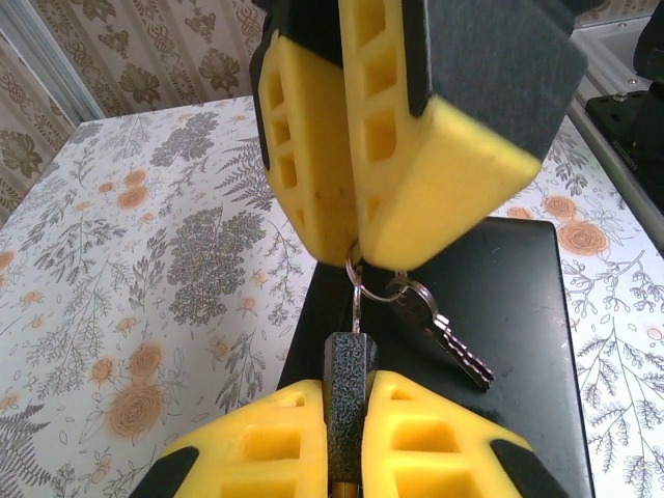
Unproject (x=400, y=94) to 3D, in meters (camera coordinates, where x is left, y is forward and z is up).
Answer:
(-0.012, 0.073, 0.028)

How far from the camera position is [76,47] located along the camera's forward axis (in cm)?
62.7

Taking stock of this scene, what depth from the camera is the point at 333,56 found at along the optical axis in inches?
4.53

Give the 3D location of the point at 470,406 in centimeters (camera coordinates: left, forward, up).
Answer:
(-4.1, 12.1, -4.7)

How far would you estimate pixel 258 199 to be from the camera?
461 mm

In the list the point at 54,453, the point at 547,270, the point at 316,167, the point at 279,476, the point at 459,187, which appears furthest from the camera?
the point at 54,453

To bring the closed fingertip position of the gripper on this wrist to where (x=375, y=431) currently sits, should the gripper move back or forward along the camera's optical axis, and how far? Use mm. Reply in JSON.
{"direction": "back", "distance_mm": 27}

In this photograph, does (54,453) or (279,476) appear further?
(54,453)

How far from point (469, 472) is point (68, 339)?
1.374ft

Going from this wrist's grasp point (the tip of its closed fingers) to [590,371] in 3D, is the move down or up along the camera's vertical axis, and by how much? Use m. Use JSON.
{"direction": "down", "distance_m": 0.051}

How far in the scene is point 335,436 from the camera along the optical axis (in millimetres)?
76

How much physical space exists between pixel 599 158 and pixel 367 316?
1.324 feet

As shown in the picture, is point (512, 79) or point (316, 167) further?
point (316, 167)

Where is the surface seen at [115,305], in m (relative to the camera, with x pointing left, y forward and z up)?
(0.215, 0.392, -0.055)

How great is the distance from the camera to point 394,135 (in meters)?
0.083

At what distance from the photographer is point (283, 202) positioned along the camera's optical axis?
0.396 feet

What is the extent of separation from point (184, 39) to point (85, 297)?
0.429m

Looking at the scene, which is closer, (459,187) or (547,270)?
(459,187)

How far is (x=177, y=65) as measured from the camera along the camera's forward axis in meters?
0.649

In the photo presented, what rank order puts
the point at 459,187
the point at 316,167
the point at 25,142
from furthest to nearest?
the point at 25,142
the point at 316,167
the point at 459,187

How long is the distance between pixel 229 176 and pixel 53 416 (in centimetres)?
30.1

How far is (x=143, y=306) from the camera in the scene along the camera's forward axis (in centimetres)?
38.6

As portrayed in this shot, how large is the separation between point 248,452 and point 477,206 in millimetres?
65

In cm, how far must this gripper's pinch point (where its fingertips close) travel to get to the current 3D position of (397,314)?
4.5

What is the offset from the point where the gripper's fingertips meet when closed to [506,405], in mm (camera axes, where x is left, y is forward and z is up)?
(-50, 27, -12)

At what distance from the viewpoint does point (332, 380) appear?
0.083 m

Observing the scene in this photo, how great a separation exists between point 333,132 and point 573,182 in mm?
371
